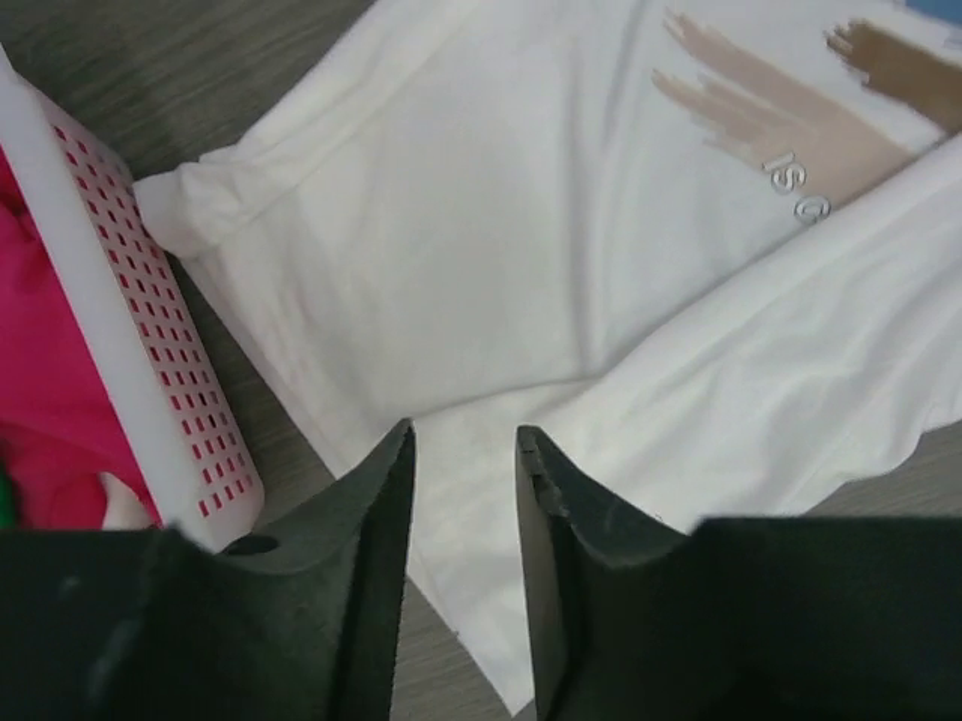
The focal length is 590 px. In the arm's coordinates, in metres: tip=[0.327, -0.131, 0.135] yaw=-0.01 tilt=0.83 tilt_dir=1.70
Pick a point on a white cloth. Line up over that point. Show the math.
White cloth: pixel (483, 232)
Going straight down, the gripper lands at: (512, 388)
Offset right in the picture ≈ -0.013 m
Offset up in the picture ≈ 0.072 m
Picture right, in the arm's axes = (cos(yaw), sin(yaw)) = (cos(-0.01), sin(-0.01)) = (1.000, -0.010)
Picture up, in the arm's axes = (-sin(yaw), cos(yaw)) = (0.010, 1.000)
Move = offset right * picture right + offset up * picture up = -0.013 * (1.000, -0.010) + 0.072 * (0.010, 1.000) = (-0.012, 0.072) m
New position = tip + move = (0.327, -0.131) + (-0.012, 0.072) = (0.315, -0.059) m
Distance to move = sqrt((-0.012)^2 + 0.072^2) = 0.073 m
Lined up already (within 0.02 m)? 0.073 >= 0.02, so no
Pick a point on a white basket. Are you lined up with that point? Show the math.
White basket: pixel (114, 277)
Going straight down, the gripper lands at: (512, 388)
Offset right in the picture ≈ -0.117 m
Offset up in the picture ≈ 0.045 m
Picture right, in the arm's axes = (cos(yaw), sin(yaw)) = (cos(-0.01), sin(-0.01)) = (1.000, -0.010)
Picture up, in the arm's axes = (-sin(yaw), cos(yaw)) = (0.010, 1.000)
Move = offset right * picture right + offset up * picture up = -0.117 * (1.000, -0.010) + 0.045 * (0.010, 1.000) = (-0.117, 0.046) m
New position = tip + move = (0.327, -0.131) + (-0.117, 0.046) = (0.210, -0.085) m
Distance to move = sqrt((-0.117)^2 + 0.046^2) = 0.126 m
Lined up (within 0.02 m)? 0.126 >= 0.02, so no
